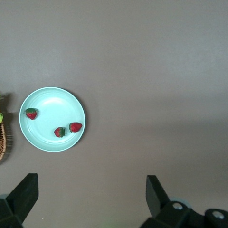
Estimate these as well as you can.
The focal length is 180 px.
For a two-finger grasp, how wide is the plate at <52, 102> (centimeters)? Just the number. 20.1
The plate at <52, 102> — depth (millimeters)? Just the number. 564
